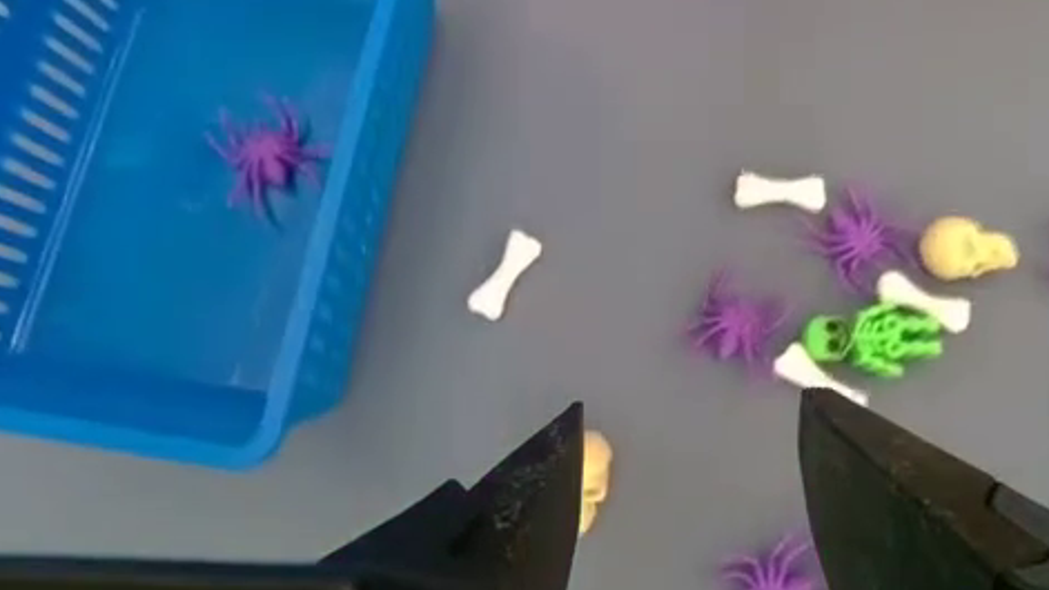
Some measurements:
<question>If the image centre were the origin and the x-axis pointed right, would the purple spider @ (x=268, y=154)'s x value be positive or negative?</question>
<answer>Negative</answer>
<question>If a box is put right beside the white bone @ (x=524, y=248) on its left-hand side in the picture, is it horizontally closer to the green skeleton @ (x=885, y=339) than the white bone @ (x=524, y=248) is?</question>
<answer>No</answer>
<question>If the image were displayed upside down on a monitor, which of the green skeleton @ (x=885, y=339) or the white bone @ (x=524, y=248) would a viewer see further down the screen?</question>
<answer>The white bone</answer>
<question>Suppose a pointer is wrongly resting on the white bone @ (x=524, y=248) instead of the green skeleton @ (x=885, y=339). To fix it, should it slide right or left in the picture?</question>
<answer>Right</answer>
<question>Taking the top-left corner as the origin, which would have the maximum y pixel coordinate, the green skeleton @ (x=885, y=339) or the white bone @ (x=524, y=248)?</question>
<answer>The green skeleton</answer>
